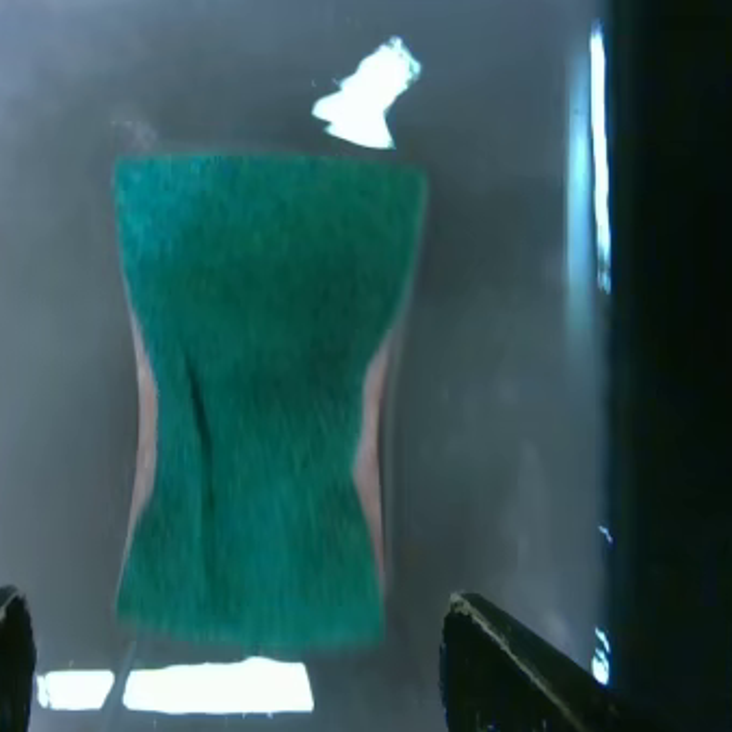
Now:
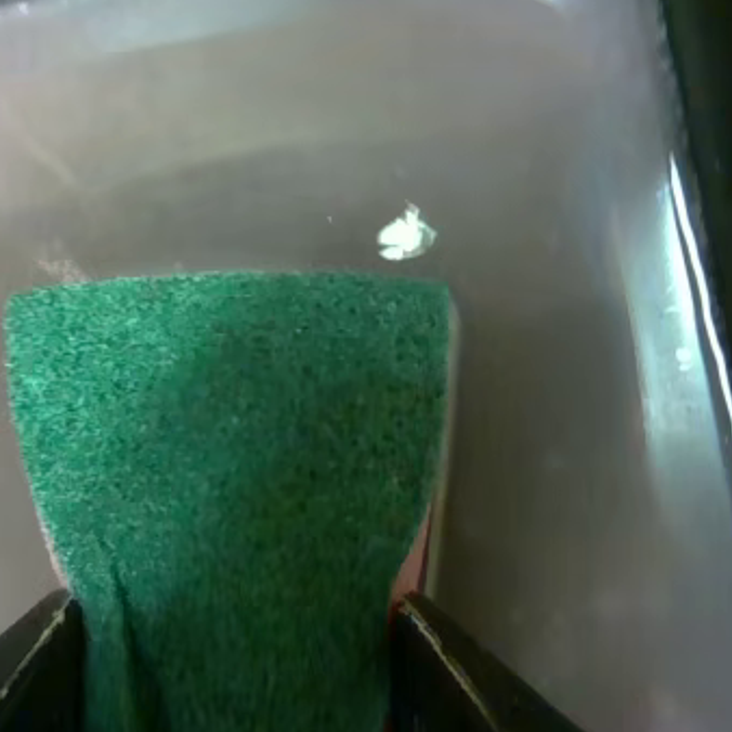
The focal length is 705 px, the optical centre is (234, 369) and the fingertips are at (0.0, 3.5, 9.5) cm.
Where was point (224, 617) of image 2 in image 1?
[257, 374]
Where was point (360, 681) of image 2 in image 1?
[347, 422]
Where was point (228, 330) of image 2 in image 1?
[275, 197]
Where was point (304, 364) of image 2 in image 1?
[324, 223]
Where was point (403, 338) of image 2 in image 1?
[391, 208]
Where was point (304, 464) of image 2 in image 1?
[319, 287]
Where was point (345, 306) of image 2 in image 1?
[353, 184]
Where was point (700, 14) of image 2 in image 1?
out of view
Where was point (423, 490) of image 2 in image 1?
[394, 308]
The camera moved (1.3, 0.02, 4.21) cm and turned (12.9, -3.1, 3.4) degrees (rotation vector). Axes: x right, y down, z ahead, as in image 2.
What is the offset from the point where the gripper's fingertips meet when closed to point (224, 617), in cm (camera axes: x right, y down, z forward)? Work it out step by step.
In image 1: (257, 374)
Lens distortion: small
Corrected for the turn = (257, 374) rotated by (-12.9, 3.1, -3.4) degrees = (302, 533)
Shift in y = 533 - 617 = -84 px
Pixels from centre = 533 - 369 = 164 px
Depth = (focal length · move down - pixels from centre · move ahead) / shift = (705 · 0.02 - 164 · 4.21) / (-84) = (14.1 - 690.44) / (-84) = -676.34 / (-84) = 8.1 cm
Right of the camera = (x - centre x) · depth / focal length = (224 - 234) · 8.1 / 705 = -0.1 cm
Down from the camera = (y - centre y) · depth / focal length = (617 - 369) · 8.1 / 705 = 2.8 cm
From the fingertips = (right, down, depth) - fingertips = (-0.1, 2.8, 8.1) - (0.0, 3.5, 9.5) = (-0.1, -0.7, -1.4) cm
Would the fingertips close on that exact spot? maybe
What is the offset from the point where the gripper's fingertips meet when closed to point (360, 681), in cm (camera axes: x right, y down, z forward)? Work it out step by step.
In image 1: (347, 422)
Lens distortion: small
Corrected for the turn = (347, 422) rotated by (-12.9, 3.1, -3.4) degrees = (400, 580)
Shift in y = 580 - 681 = -101 px
Pixels from centre = 580 - 369 = 211 px
Depth = (focal length · move down - pixels from centre · move ahead) / shift = (705 · 0.02 - 211 · 4.21) / (-101) = (14.1 - 888.31) / (-101) = -874.21 / (-101) = 8.7 cm
Right of the camera = (x - centre x) · depth / focal length = (360 - 234) · 8.7 / 705 = 1.6 cm
Down from the camera = (y - centre y) · depth / focal length = (681 - 369) · 8.7 / 705 = 3.9 cm
From the fingertips = (right, down, depth) - fingertips = (1.6, 3.9, 8.7) - (0.0, 3.5, 9.5) = (1.6, 0.4, -0.8) cm
Would the fingertips close on that exact spot? yes
